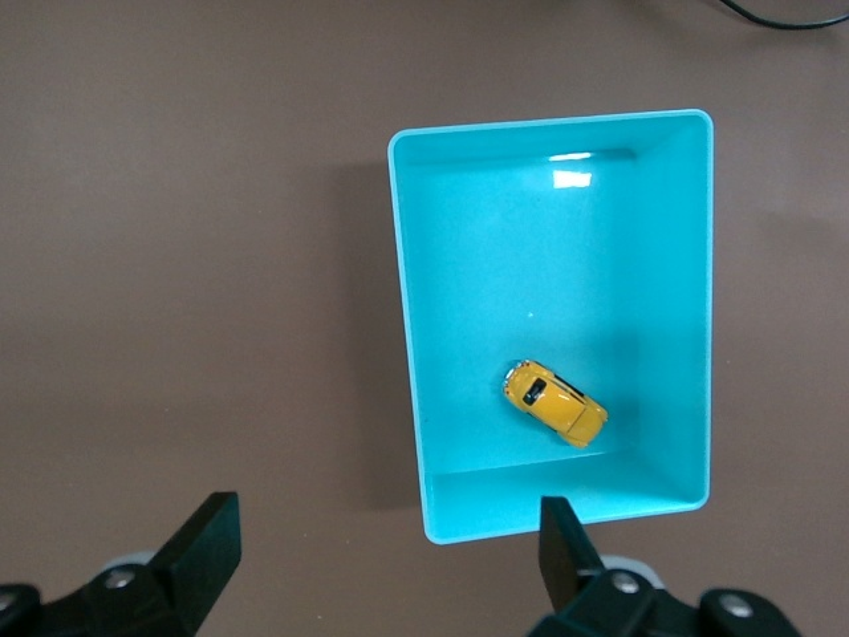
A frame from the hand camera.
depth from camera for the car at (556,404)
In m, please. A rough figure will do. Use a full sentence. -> The car at (556,404) has a depth from the camera of 0.48m.
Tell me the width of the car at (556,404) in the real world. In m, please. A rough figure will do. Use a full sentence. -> The car at (556,404) is approximately 0.04m in width.
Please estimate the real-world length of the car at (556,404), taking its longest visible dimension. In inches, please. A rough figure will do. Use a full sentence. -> The estimate for the length of the car at (556,404) is 4in.
